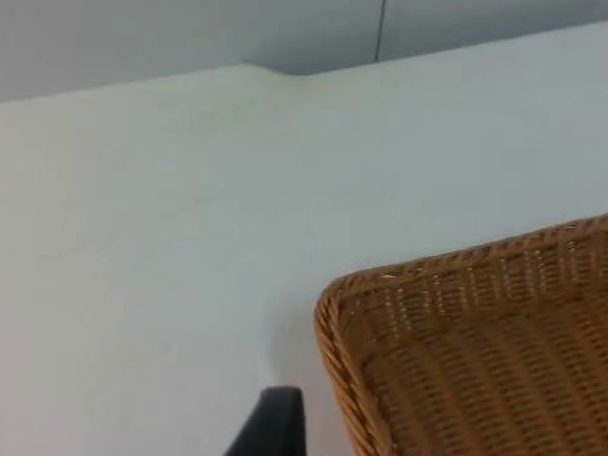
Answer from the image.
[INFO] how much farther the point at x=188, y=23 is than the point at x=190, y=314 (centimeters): 14
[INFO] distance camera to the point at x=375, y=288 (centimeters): 49
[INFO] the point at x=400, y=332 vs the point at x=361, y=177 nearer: point at x=400, y=332
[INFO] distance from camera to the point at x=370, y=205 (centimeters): 61
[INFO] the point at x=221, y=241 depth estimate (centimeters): 58
